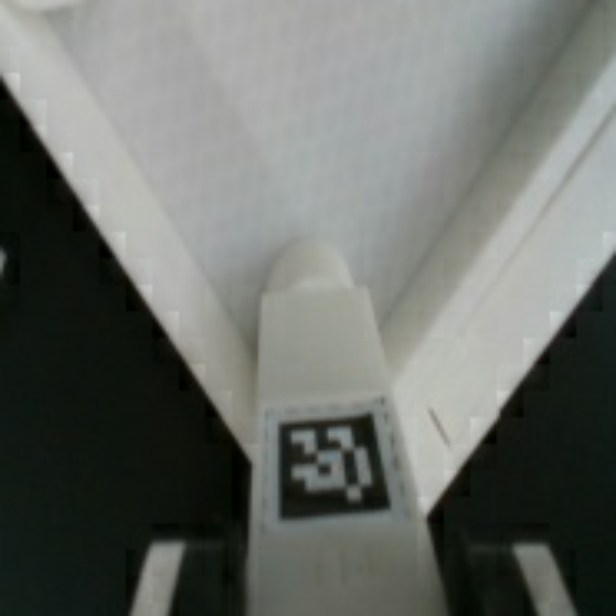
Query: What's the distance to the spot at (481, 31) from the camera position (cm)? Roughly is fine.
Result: 17
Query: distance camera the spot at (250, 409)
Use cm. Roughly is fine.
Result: 16
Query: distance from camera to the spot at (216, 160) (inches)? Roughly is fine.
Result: 7
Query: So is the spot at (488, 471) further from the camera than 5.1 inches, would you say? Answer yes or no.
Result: Yes
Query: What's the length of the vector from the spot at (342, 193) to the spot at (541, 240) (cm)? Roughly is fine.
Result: 6
